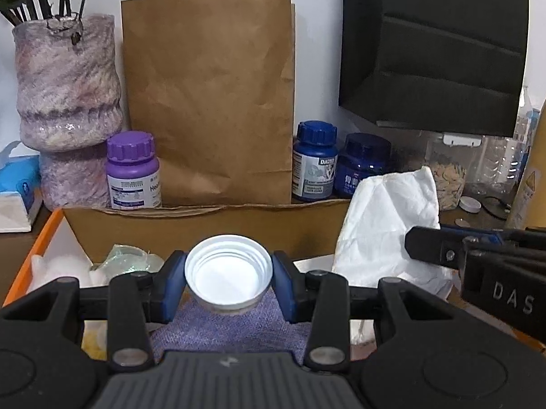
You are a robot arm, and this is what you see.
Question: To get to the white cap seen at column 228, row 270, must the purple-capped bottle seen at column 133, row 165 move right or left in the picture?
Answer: right

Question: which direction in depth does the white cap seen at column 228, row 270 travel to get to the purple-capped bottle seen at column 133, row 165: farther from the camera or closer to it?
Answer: farther

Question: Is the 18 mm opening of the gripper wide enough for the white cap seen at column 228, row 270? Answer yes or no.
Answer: no

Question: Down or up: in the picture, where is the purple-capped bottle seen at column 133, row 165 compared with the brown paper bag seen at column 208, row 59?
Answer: down

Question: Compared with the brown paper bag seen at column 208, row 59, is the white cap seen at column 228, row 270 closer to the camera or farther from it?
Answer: closer

